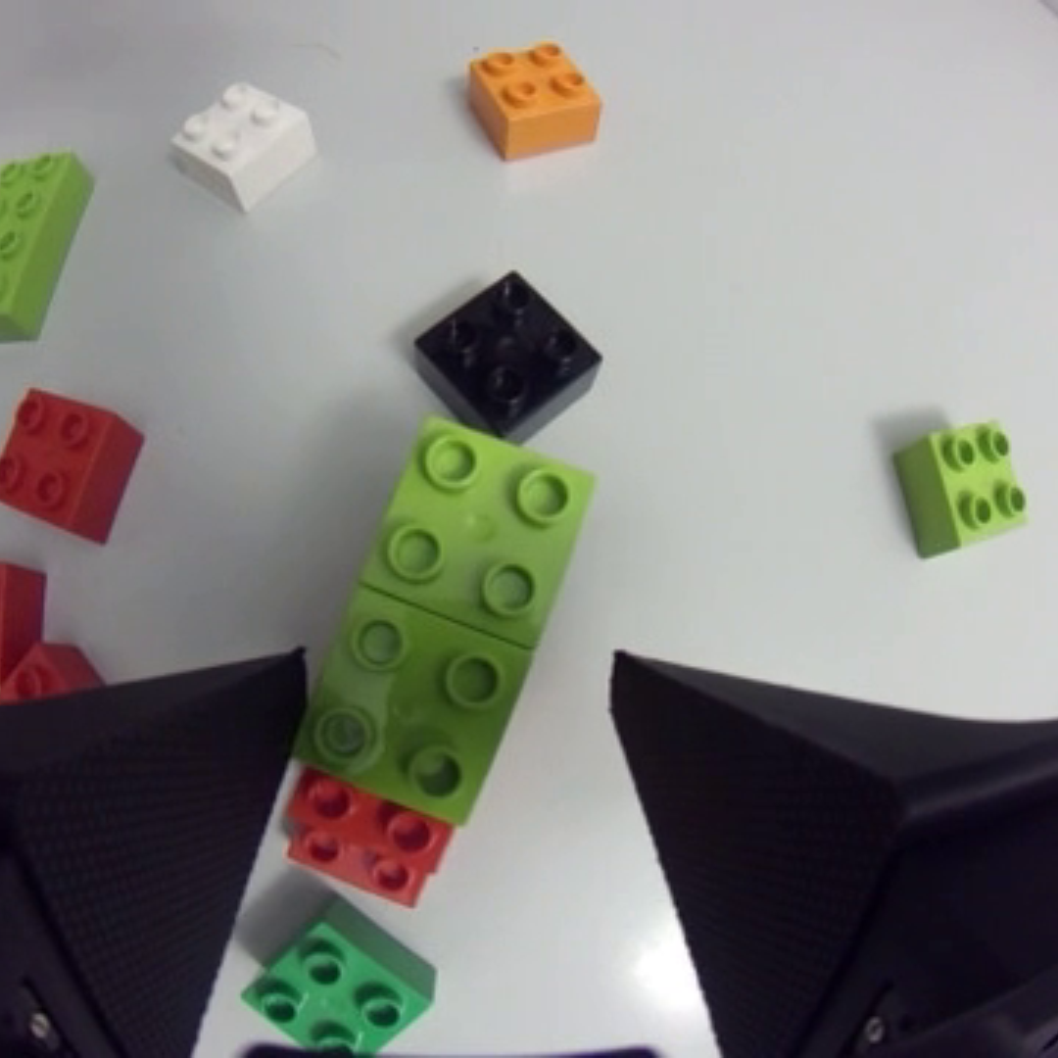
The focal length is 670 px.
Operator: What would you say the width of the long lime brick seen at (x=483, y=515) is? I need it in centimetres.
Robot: 3.0 centimeters
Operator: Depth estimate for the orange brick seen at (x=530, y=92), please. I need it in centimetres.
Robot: 17.0 centimeters
